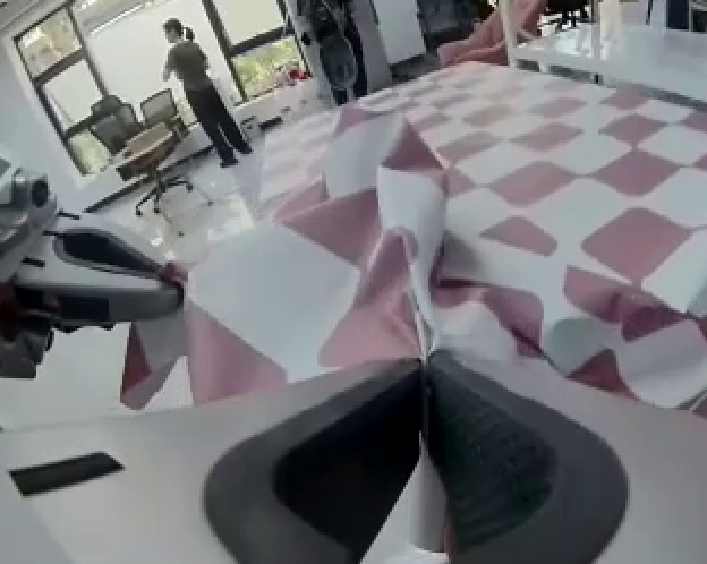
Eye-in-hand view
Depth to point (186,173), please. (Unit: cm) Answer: 370.5
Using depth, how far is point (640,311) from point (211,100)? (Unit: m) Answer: 3.759
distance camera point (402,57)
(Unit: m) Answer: 3.463
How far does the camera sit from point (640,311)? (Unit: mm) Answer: 185
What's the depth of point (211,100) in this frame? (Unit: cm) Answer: 306.7
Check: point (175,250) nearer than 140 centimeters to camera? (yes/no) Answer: no
